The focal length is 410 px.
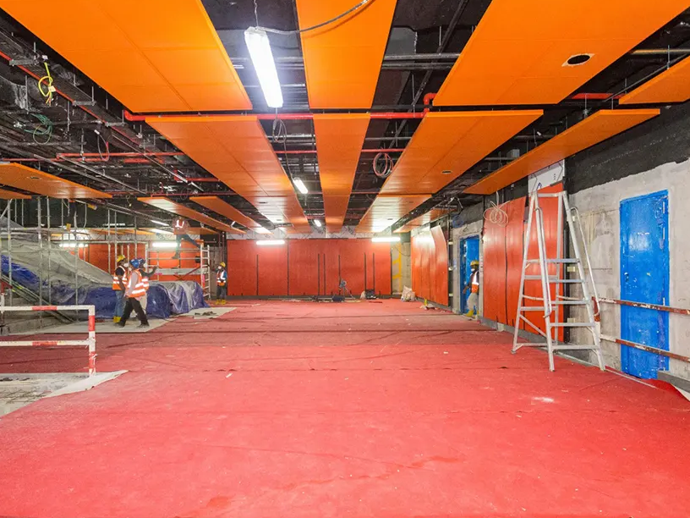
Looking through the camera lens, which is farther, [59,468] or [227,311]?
[227,311]

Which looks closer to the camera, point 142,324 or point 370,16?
point 370,16

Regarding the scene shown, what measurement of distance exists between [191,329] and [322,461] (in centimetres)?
767

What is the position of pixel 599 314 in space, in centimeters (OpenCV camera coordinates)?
(364, 81, 616)

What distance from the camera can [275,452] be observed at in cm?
315

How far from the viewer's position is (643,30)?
342 centimetres

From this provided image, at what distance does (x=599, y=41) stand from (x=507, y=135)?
93.9 inches

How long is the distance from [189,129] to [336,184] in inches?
158

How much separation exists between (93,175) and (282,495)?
812 centimetres

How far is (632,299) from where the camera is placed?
5.74m

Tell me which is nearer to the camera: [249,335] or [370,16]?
[370,16]

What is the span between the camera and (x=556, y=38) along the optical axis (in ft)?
11.5

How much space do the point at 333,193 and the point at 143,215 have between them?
767 cm

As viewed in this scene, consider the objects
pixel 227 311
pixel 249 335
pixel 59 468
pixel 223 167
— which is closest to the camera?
pixel 59 468

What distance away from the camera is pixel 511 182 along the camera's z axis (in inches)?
358

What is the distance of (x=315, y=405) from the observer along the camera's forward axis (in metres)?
4.26

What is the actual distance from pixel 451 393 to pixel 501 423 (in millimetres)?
955

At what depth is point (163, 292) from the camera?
1198 cm

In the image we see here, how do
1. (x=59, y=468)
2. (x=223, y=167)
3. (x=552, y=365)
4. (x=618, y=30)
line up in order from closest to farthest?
1. (x=59, y=468)
2. (x=618, y=30)
3. (x=552, y=365)
4. (x=223, y=167)

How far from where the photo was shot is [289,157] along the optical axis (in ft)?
26.5

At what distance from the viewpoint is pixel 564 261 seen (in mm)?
5843

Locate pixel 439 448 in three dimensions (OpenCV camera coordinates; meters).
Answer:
(0.73, 1.50, 3.27)

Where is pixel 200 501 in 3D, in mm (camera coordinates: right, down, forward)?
(-891, 1490, 2448)
